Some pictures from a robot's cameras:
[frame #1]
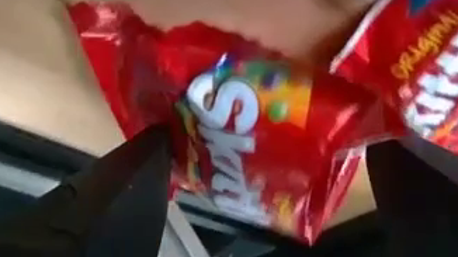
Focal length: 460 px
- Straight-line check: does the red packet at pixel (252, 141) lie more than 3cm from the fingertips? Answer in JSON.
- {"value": false}
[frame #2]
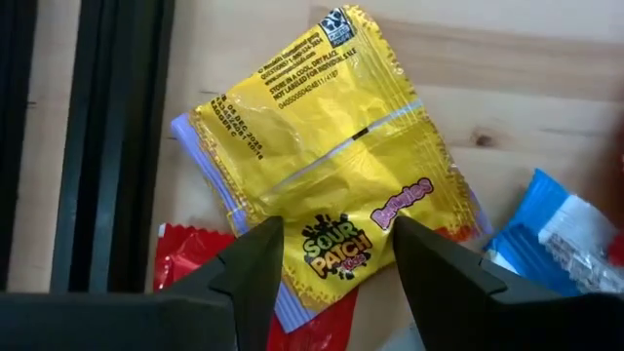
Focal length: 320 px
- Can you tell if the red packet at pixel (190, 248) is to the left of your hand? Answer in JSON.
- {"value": true}
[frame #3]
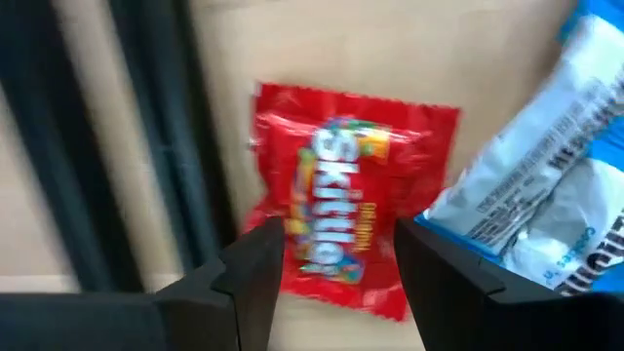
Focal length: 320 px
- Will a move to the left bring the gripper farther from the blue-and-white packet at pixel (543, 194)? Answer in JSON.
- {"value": true}
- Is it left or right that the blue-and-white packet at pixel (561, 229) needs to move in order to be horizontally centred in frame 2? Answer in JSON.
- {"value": "left"}
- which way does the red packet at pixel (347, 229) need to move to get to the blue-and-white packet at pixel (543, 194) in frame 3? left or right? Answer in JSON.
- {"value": "right"}
